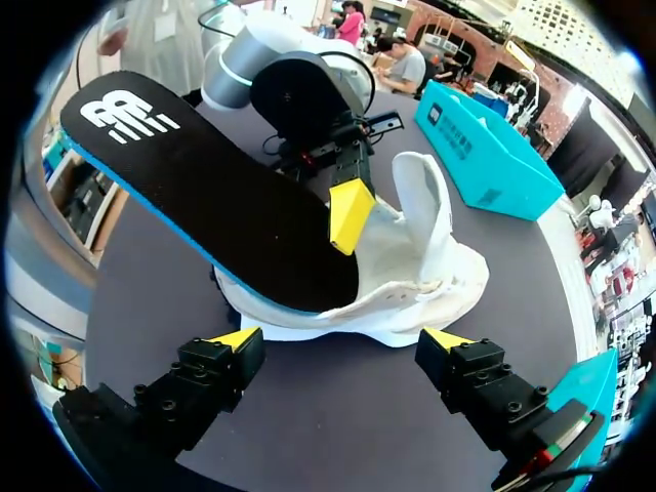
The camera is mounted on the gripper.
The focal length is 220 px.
[request] Given 82 millimeters, is point column 169, row 351 nearer the camera than that? Yes or no?
[reply] no
[request] Please compute the straight-line distance between point column 341, row 436 and point column 357, row 135. Answer in millimetres.
[reply] I get 271 millimeters.
[request] depth of point column 274, row 370
Answer in millimetres.
[reply] Its depth is about 182 millimeters.
[request] I need the actual distance from point column 444, row 393 to point column 229, row 119, not the on-screen one. Answer in millimetres.
[reply] The distance is about 576 millimeters.
[request] I'd like to know which is nearer the camera: point column 444, row 393 or point column 229, row 119.
[reply] Closer: point column 444, row 393
